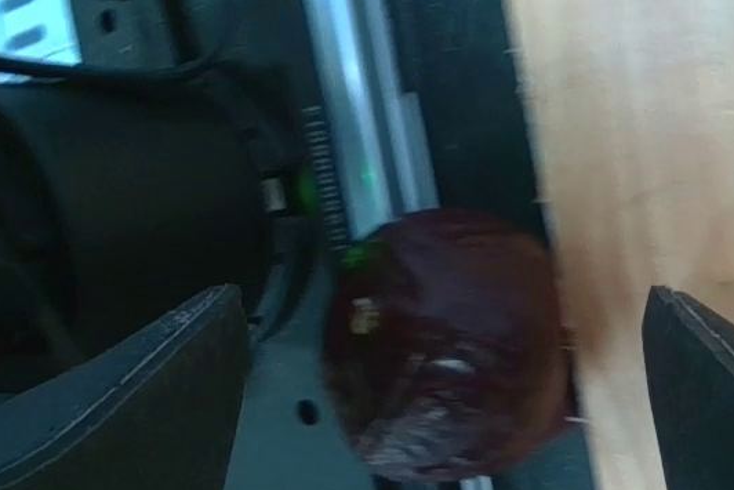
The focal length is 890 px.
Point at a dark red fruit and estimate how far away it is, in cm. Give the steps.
Position in the image: (440, 330)
Edges: (420, 211), (463, 478)
Size in the image = √((463 - 420)² + (478 - 211)²) = 270 px
Physical size ≈ 5.0 cm
Depth = focal length × physical size / size in the image = 890 × 5.0 / 270 = 16.5 cm
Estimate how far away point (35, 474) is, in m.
0.076
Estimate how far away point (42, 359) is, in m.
0.128
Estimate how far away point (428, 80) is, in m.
0.188
